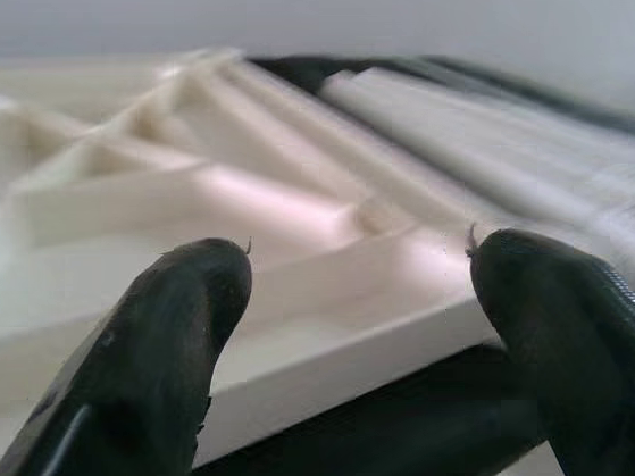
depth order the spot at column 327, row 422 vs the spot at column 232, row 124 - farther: the spot at column 232, row 124
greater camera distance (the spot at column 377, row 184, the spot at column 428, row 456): the spot at column 377, row 184
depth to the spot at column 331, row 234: 233 millimeters
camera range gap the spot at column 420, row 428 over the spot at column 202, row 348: 91 millimeters
